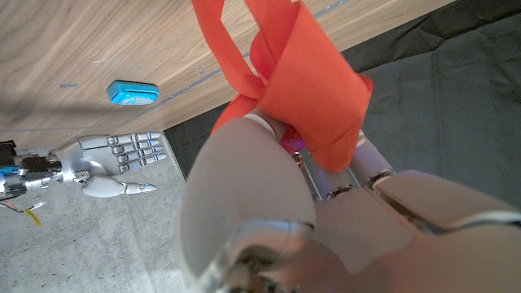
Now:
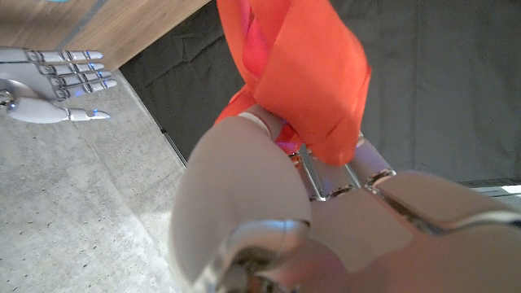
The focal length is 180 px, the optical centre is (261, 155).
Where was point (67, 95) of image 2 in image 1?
[127, 169]
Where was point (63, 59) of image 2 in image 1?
[131, 140]
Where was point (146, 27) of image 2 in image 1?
[197, 107]
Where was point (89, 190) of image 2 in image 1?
[113, 241]
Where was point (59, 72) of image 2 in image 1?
[125, 151]
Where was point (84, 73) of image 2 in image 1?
[143, 149]
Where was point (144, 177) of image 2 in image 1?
[163, 231]
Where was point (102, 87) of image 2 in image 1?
[154, 160]
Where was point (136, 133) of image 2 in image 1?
[164, 186]
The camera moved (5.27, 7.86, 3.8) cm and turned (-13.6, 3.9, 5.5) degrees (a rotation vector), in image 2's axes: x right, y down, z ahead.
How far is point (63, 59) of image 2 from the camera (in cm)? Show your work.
Match in image 1: (131, 140)
Lens distortion: small, but non-square pixels can throw off triangulation
Estimated depth ≈ 37.3 cm
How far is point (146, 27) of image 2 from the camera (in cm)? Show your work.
Match in image 1: (197, 107)
Lens distortion: small, but non-square pixels can throw off triangulation
Estimated depth ≈ 56.2 cm
